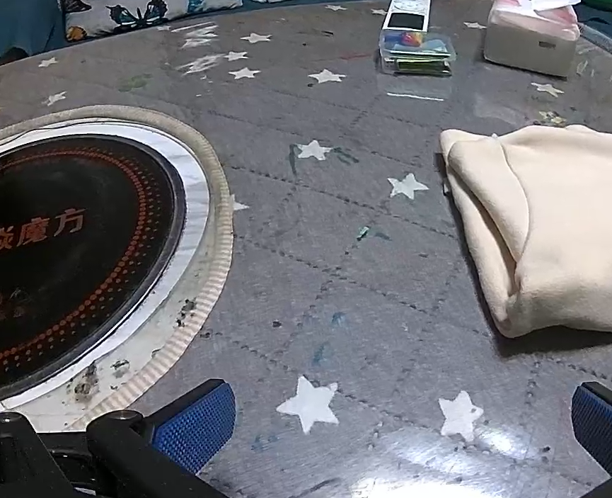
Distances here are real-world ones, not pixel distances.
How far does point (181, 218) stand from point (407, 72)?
0.803 feet

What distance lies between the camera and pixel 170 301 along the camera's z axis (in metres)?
0.24

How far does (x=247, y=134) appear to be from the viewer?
354 millimetres

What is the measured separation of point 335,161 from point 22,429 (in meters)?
0.26

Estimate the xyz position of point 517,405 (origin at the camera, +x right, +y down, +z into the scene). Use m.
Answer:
(0.083, 0.063, 0.192)

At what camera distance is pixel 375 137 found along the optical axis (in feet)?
1.14

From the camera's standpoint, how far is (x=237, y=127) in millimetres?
363

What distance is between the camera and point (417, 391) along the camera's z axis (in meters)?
0.20

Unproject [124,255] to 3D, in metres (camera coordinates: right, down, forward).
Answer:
(-0.100, 0.003, 0.275)

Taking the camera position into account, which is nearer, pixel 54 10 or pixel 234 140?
pixel 234 140

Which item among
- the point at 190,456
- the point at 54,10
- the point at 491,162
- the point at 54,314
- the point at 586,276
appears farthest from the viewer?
the point at 54,10

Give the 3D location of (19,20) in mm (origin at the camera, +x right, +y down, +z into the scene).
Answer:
(-818, -610, 1193)

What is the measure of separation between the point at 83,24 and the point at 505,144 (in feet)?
5.28

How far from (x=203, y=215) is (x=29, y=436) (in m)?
0.21

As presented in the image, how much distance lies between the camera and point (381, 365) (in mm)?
211

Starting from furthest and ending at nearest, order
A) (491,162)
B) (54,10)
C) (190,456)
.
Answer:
1. (54,10)
2. (491,162)
3. (190,456)

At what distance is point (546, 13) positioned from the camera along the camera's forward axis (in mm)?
411

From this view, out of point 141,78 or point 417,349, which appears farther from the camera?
point 141,78

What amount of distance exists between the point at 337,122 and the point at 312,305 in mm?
170

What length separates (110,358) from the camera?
21.8cm

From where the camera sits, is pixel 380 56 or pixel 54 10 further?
pixel 54 10

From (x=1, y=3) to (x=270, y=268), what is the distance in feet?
5.20

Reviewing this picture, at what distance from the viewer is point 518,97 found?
0.40m
